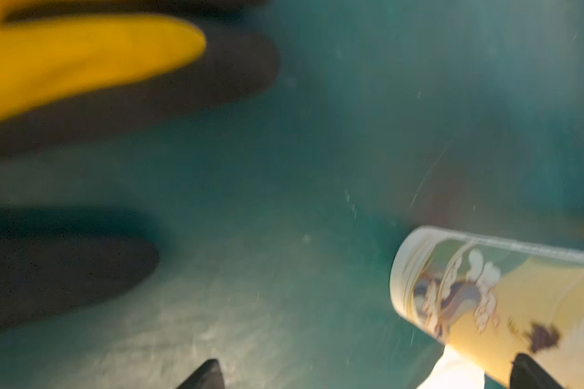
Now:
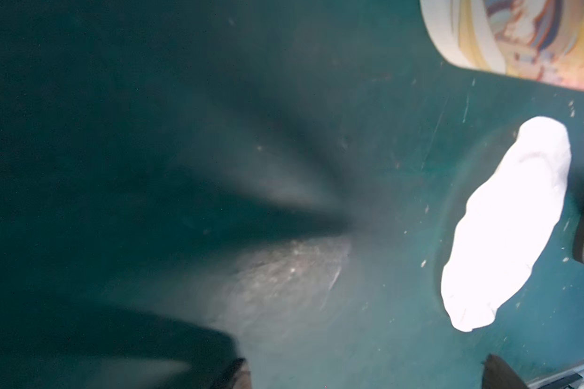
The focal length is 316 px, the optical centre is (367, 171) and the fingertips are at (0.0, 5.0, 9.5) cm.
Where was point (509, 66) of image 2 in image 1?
[424, 327]
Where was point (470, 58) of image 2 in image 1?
[412, 313]
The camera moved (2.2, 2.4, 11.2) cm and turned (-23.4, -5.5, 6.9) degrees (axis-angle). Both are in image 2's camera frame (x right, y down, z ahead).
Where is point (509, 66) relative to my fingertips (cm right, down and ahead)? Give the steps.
Match in image 1: (424, 327)
Lens distortion: small, but non-square pixels can throw off triangulation
Depth ≈ 8.6 cm
Right of the camera = (x - centre x) · depth / focal length = (509 - 367) · 8.6 / 316 = 3.9 cm
Down from the camera = (y - centre y) · depth / focal length = (66 - 171) · 8.6 / 316 = -2.9 cm
From the fingertips = (right, down, depth) - fingertips = (3.9, -2.9, 8.6) - (0.0, 5.0, 9.5) = (3.9, -7.9, -0.9) cm
If I closed now, would that point be between the fingertips? no
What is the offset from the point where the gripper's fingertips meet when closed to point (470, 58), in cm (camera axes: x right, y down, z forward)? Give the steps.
Match in image 1: (412, 313)
Lens distortion: small, but non-square pixels can throw off triangulation
Depth ≈ 9.5 cm
Right of the camera ≈ 3.1 cm
Down from the camera ≈ -3.2 cm
From the fingertips = (right, down, depth) - fingertips = (3.1, -3.2, 9.5) - (0.0, 5.0, 9.5) = (3.1, -8.2, 0.0) cm
If I closed now, would that point be between the fingertips? no
